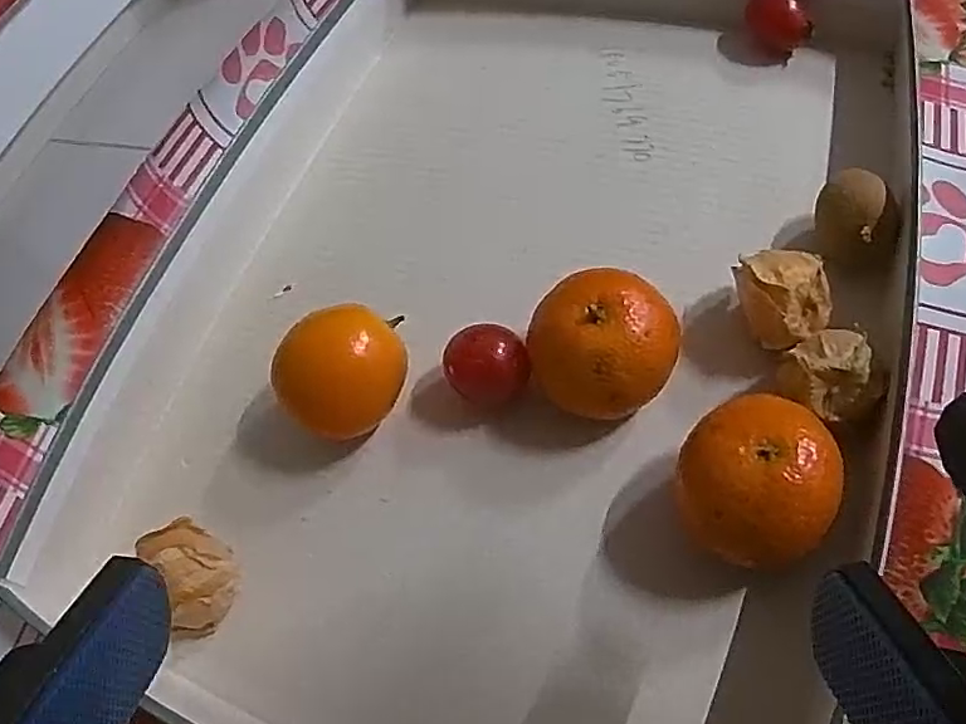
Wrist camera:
Q: How about the cherry tomato at x=482, y=358, does it exceed 3.8 cm across?
Options: Yes | No
A: No
Q: distance from camera to the white tray at x=462, y=591?
Options: 9.7 cm | 5.0 cm | 18.7 cm | 2.6 cm
A: 18.7 cm
